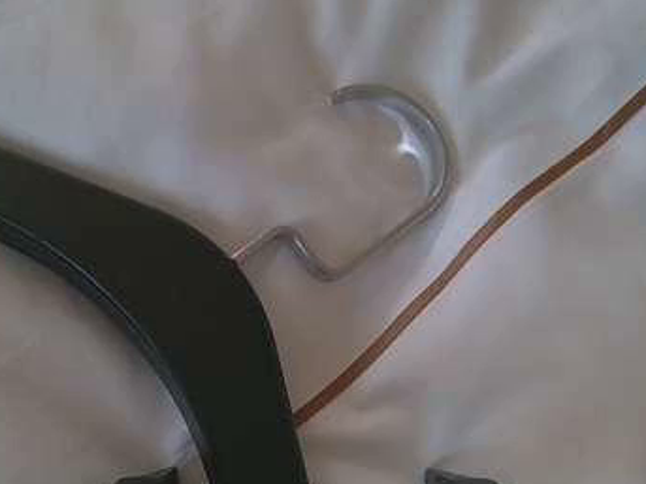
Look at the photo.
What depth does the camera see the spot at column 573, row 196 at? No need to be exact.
261 millimeters
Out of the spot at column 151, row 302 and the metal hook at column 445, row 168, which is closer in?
the spot at column 151, row 302
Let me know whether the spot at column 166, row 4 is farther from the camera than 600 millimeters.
no
